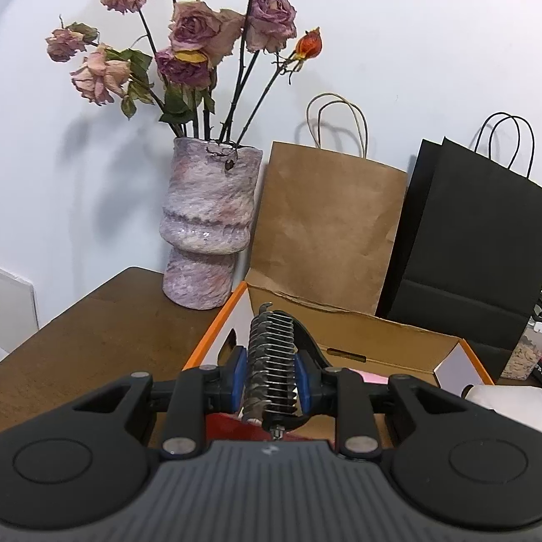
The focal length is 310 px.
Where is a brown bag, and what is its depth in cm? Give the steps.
Location: (329, 211)
Endpoints: (264, 184), (399, 215)
Size in pixels = sqrt((399 - 264)^2 + (215 - 184)^2) = 139 px
True size: about 20.6 cm
Depth = focal length * true size / size in pixels = 310 * 20.6 / 139 = 45.9 cm
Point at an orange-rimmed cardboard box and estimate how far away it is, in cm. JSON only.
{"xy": [357, 341], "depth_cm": 42.0}
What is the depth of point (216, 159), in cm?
36.5
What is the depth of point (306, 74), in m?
0.42
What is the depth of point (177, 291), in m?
0.45
